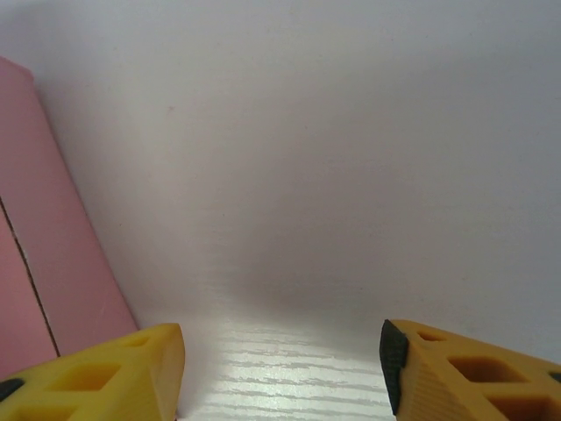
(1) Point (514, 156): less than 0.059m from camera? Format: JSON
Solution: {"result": false}
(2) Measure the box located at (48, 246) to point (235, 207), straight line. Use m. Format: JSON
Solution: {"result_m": 0.061}
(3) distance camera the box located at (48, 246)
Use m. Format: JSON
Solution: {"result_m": 0.109}
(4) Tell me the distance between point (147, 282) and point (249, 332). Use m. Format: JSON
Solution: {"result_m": 0.043}
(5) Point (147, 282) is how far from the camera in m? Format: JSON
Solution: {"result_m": 0.127}
